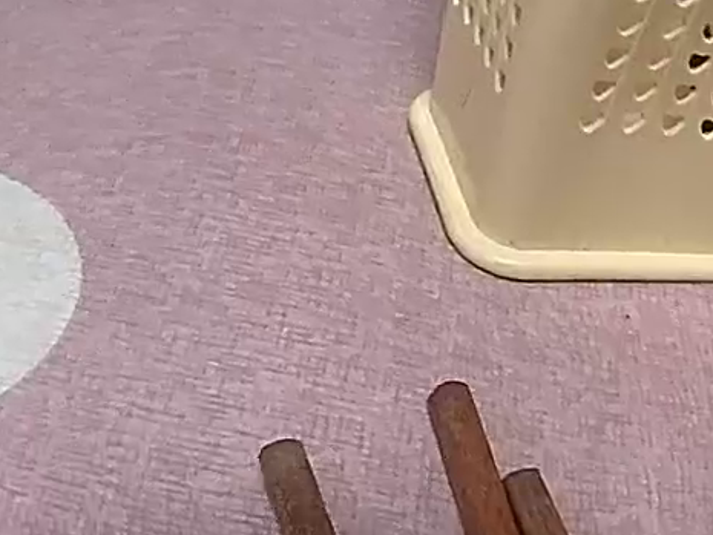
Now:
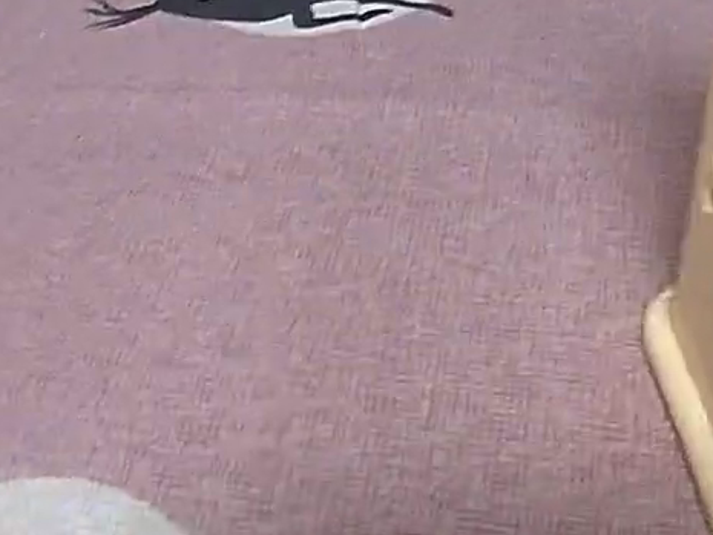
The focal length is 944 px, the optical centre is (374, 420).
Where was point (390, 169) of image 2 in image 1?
[230, 7]
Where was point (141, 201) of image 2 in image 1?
[36, 11]
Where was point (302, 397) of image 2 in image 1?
[144, 129]
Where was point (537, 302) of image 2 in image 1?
[329, 91]
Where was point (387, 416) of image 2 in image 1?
[205, 144]
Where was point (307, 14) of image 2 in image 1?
out of view
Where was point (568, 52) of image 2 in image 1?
out of view
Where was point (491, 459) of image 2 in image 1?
[280, 174]
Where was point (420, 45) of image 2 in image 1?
out of view
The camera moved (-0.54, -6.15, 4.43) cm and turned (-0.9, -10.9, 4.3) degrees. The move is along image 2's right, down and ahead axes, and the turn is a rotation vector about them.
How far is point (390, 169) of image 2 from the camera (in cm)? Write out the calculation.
Same point in image 1: (230, 7)
Lens distortion: too large to triangulate
Estimated depth ≈ 19.4 cm
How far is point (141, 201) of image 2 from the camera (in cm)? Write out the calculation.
Same point in image 1: (36, 11)
Lens distortion: too large to triangulate
Estimated depth ≈ 19.2 cm
